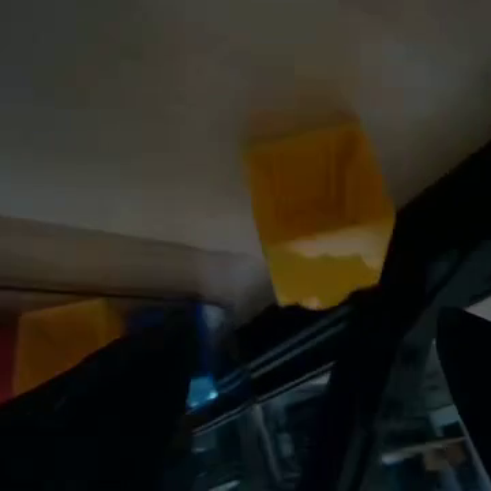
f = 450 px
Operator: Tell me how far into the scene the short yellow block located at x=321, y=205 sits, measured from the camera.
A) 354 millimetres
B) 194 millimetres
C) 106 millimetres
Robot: C
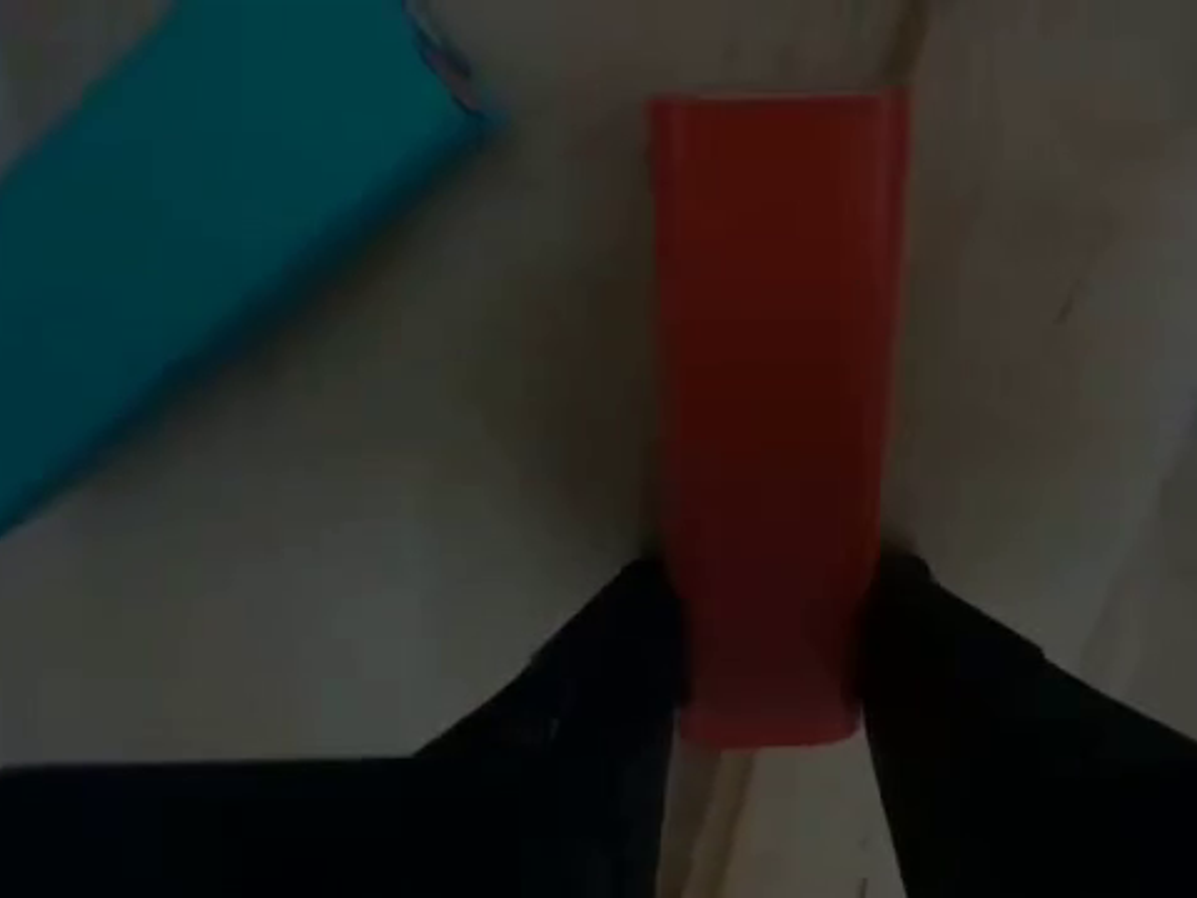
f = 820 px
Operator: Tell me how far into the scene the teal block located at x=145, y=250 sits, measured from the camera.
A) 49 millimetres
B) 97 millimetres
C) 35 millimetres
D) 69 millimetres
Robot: D
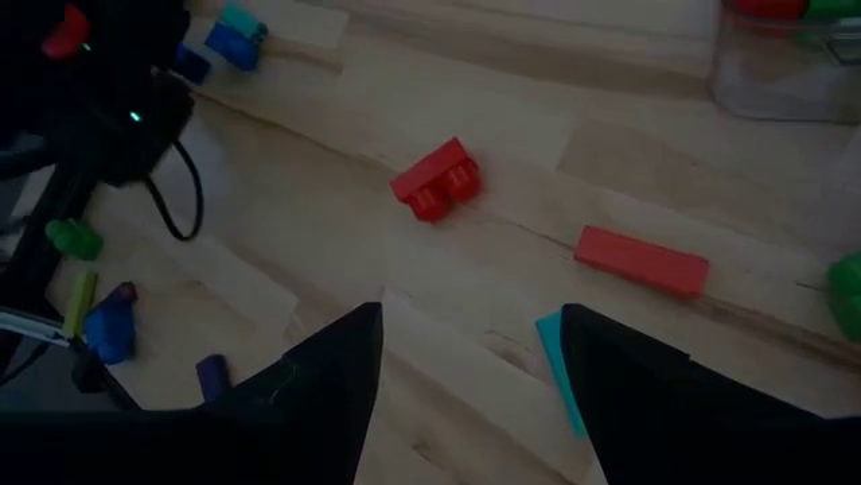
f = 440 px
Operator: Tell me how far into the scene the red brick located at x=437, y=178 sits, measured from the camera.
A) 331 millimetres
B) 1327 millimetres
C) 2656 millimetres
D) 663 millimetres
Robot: A
